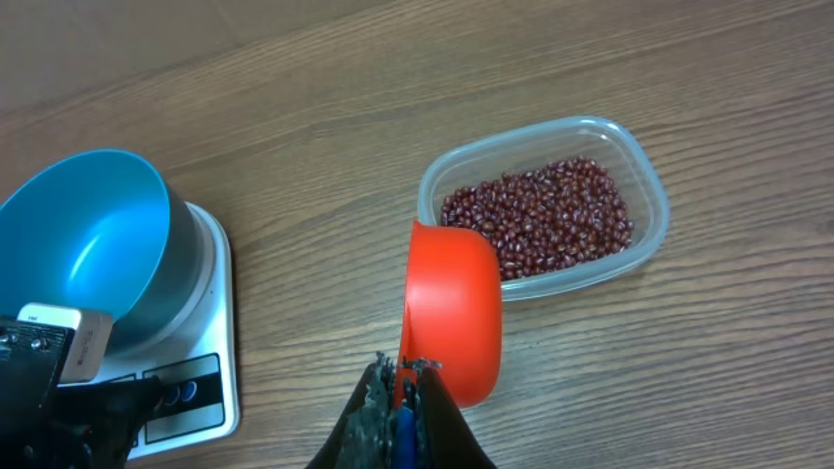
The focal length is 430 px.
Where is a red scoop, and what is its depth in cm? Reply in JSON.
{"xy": [452, 313], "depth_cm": 11.7}
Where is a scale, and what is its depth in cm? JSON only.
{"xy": [224, 300], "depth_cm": 35.4}
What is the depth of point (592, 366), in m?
0.31
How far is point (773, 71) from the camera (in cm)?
37.4
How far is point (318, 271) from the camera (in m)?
0.37
